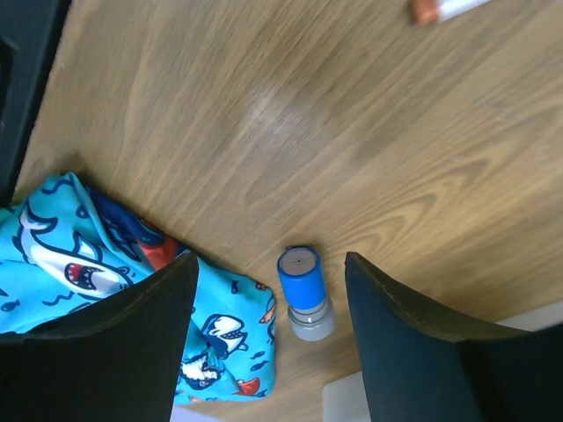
Between the spot at pixel (x=162, y=214) and the spot at pixel (x=272, y=130), the one more in the foreground is the spot at pixel (x=272, y=130).
Between the spot at pixel (x=373, y=376) and the spot at pixel (x=303, y=51), the one more in the foreground is the spot at pixel (x=373, y=376).
The spot at pixel (x=374, y=134) sits 6in from the camera.
The spot at pixel (x=296, y=176) appears at a camera distance of 7in.
The z-distance from the camera to the spot at pixel (x=369, y=157) is 7in.
The Euclidean distance from the spot at pixel (x=374, y=134) to the spot at pixel (x=373, y=376) measures 4in.
The spot at pixel (x=272, y=130) and the spot at pixel (x=296, y=176) sit about 1in from each other.
